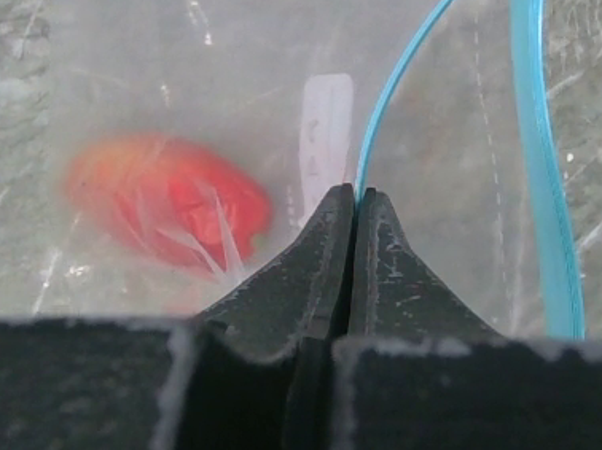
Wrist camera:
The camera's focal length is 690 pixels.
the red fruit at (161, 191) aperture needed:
6.0cm
